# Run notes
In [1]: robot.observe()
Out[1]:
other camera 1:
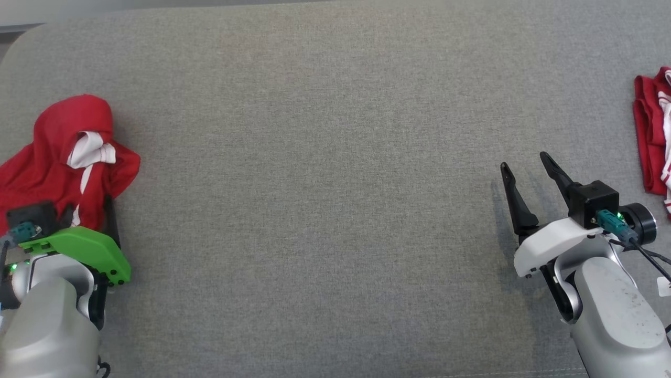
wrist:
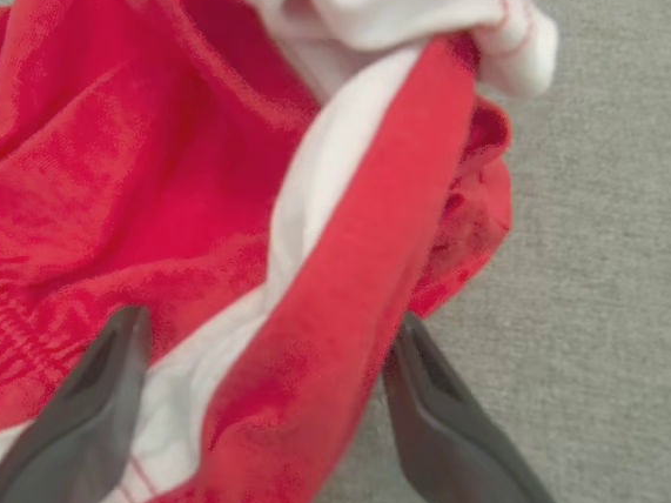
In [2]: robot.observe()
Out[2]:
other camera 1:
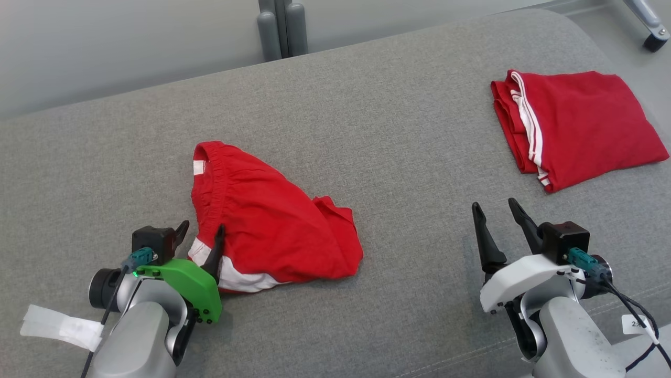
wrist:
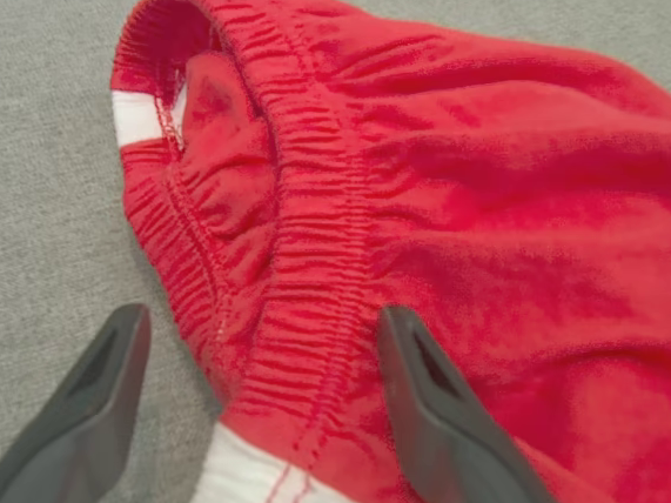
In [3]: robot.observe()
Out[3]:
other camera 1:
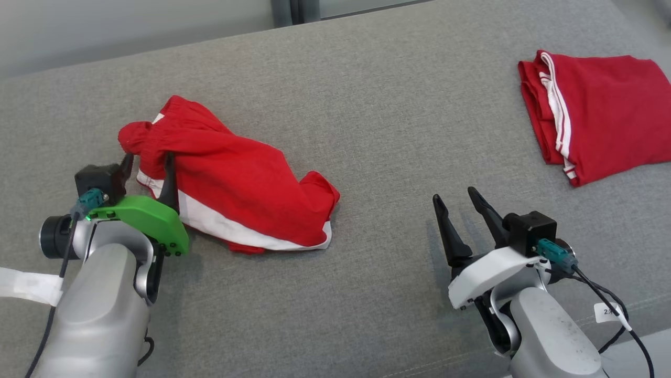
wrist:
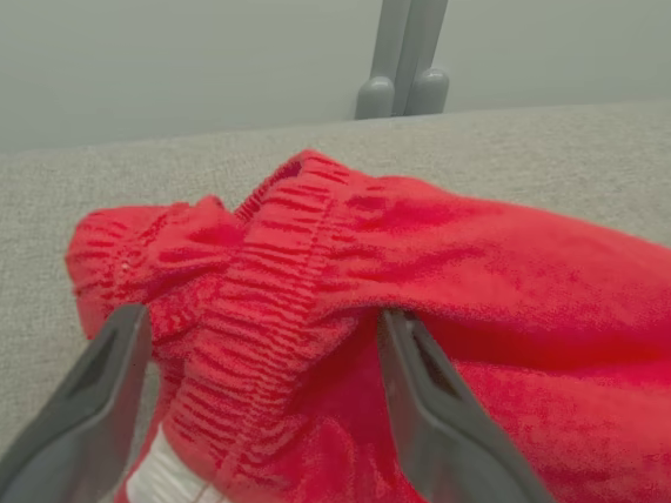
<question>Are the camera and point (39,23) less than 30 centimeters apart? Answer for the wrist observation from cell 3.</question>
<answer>no</answer>
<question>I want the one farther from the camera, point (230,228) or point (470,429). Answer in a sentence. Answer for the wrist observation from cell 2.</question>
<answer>That would be point (230,228).</answer>
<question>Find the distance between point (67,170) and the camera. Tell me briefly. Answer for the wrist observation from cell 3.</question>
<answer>Around 25.4 centimeters.</answer>
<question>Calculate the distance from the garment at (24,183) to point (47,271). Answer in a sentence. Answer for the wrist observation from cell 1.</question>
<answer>They're about 1.8 centimeters apart.</answer>
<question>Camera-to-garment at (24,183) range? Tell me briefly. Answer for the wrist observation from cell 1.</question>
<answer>Close to 9.7 centimeters.</answer>
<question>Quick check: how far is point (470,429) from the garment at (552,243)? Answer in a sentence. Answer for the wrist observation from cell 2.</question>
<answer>The distance is about 4.7 centimeters.</answer>
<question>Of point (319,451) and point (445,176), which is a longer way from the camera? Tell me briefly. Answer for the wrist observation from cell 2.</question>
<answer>point (445,176)</answer>
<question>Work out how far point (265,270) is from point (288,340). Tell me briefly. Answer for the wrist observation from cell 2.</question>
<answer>~2.0 centimeters</answer>
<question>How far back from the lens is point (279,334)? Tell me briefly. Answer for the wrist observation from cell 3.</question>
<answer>Estimated at 10.6 centimeters.</answer>
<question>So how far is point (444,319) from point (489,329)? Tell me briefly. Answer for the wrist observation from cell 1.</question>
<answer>approx 0.9 centimeters</answer>
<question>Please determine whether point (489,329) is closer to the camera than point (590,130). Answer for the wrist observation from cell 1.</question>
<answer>yes</answer>
